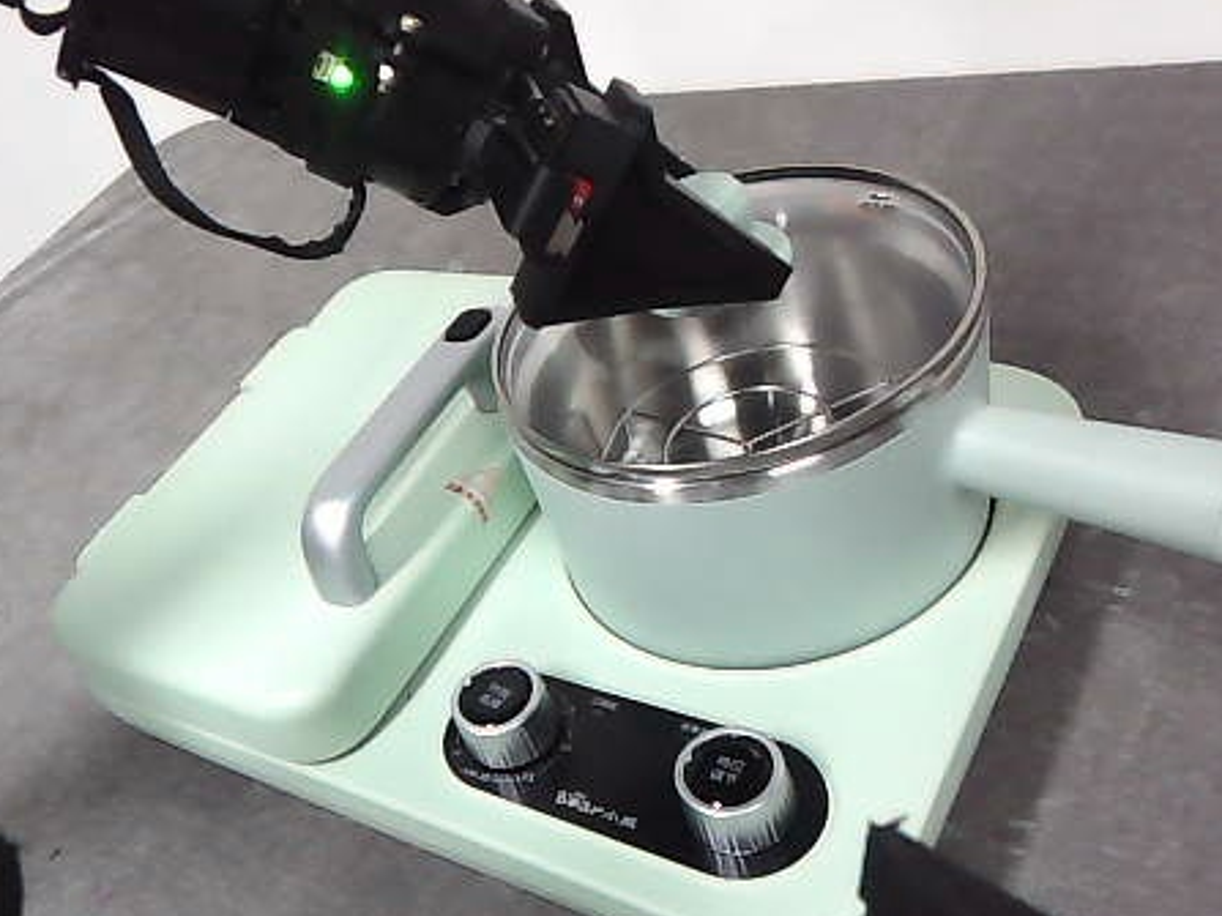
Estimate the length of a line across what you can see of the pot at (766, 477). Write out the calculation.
True size: about 14.9 cm
Edge pixels: (832, 166), (930, 601)
Size in the image = sqrt((930 - 832)^2 + (601 - 166)^2) = 446 px
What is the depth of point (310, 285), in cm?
81.4
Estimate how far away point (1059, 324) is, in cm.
54.7
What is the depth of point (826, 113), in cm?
73.7
